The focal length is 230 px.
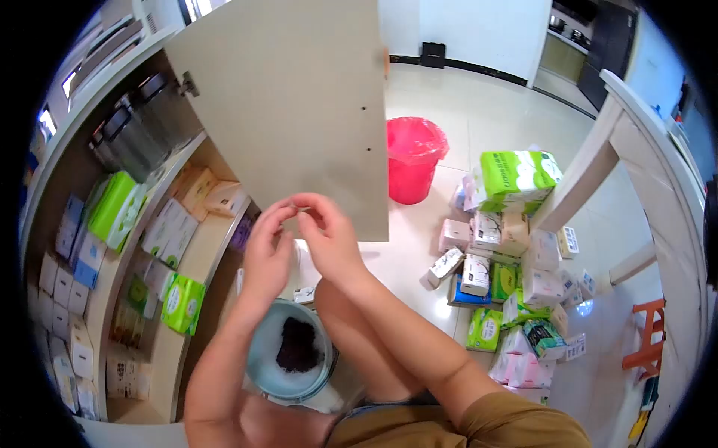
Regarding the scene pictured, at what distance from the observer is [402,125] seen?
2.608 feet

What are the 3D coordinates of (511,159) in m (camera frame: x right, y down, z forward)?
(0.386, -0.201, 0.526)

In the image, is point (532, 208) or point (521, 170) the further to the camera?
point (532, 208)

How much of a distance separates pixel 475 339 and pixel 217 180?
906 millimetres

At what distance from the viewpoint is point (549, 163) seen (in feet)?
1.657

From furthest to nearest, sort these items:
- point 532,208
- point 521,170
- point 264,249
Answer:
point 532,208 > point 521,170 > point 264,249

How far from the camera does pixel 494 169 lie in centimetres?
53.2

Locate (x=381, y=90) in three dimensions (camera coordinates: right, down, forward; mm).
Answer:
(16, -223, 311)

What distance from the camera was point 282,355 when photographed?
22.25 inches

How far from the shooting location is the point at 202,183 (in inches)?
19.87

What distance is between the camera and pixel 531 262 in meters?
0.533

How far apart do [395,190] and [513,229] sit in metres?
0.461

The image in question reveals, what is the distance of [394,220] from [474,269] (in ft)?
1.302

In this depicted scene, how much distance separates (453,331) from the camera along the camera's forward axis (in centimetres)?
68.2

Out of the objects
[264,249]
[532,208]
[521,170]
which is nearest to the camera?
[264,249]

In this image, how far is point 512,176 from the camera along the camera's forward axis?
0.512 metres

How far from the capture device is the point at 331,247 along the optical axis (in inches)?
10.03

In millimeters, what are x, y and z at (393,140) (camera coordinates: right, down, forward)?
(83, -352, 828)

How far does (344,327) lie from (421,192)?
65.4cm

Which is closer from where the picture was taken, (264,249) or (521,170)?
(264,249)

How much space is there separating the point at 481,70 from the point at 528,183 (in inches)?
74.21

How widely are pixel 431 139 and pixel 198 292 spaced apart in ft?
2.773
